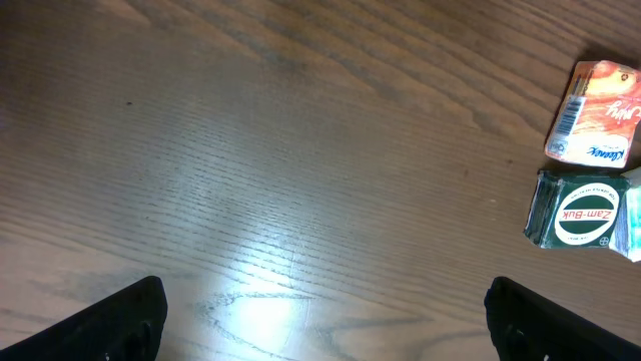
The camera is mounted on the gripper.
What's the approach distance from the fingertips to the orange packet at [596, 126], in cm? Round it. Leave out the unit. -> 16
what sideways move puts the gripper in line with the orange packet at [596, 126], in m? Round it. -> 0.20 to the right
